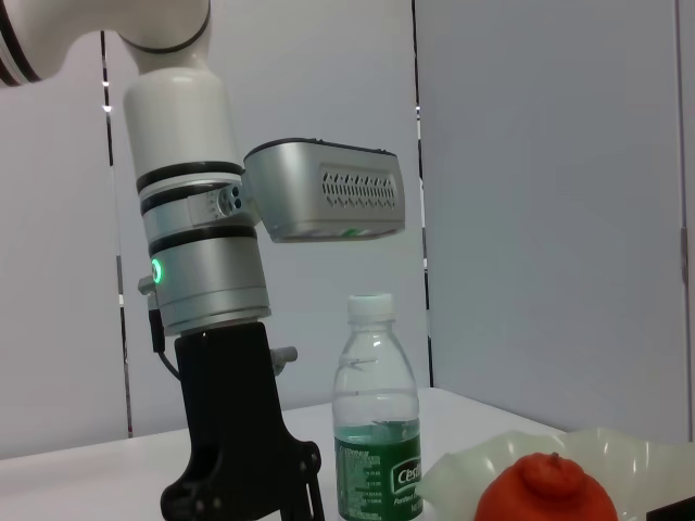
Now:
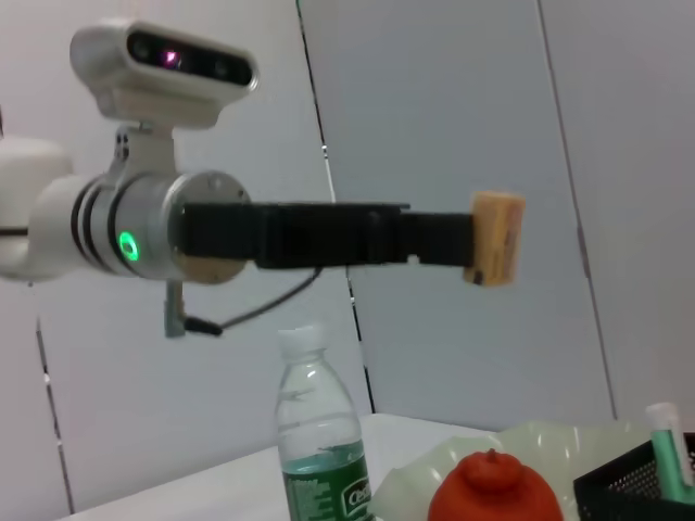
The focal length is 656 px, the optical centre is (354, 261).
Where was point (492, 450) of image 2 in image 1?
[555, 454]
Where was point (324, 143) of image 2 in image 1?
[418, 105]
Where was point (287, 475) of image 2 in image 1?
[338, 442]
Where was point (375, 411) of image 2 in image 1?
[433, 385]
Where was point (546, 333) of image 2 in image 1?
[630, 337]
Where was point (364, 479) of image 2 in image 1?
[416, 458]
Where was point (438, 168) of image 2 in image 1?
[538, 146]
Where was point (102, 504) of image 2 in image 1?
[160, 431]
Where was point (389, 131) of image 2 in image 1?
[491, 101]
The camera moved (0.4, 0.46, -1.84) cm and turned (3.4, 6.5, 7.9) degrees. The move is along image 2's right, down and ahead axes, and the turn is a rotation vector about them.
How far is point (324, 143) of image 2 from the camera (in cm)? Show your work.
In image 1: (418, 105)
Lens distortion: small
Without the rotation = (418, 105) rotated by (-3.4, -6.5, -7.9) degrees = (324, 144)
Shift in y = 144 - 143 = 1 px, too small to triangulate
Depth by eye ≈ 96.5 cm
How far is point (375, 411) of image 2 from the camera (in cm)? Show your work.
In image 1: (433, 385)
Lens distortion: small
Without the rotation = (433, 385) rotated by (-3.4, -6.5, -7.9) degrees = (378, 417)
Shift in y = 417 - 411 = 6 px, too small to triangulate
Depth by eye ≈ 95.0 cm
